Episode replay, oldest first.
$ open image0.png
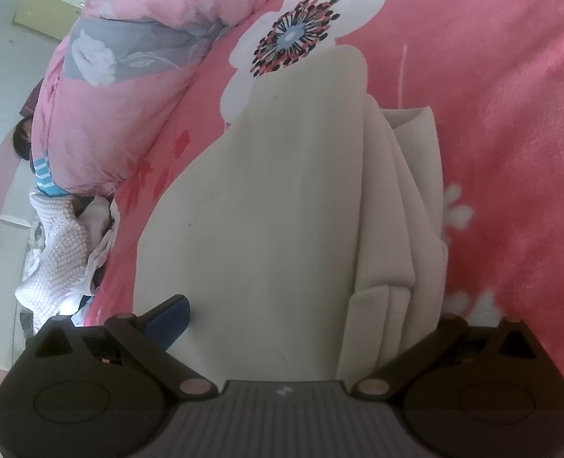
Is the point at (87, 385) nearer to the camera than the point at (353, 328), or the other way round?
The point at (87, 385)
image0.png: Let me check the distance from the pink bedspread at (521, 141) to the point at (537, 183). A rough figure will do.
2 cm
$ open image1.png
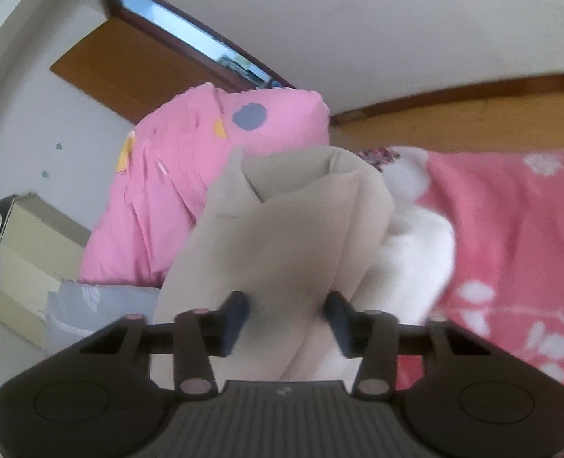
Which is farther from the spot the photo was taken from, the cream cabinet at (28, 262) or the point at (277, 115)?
The cream cabinet at (28, 262)
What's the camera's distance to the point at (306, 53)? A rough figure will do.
126 cm
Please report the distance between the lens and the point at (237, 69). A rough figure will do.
233 cm
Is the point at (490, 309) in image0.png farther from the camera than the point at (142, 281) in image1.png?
No
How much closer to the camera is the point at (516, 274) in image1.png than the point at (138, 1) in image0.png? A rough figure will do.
19 cm
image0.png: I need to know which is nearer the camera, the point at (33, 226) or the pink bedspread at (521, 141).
The pink bedspread at (521, 141)
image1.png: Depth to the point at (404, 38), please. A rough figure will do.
83 cm
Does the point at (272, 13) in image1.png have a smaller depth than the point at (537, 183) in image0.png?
No
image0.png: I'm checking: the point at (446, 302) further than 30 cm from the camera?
No
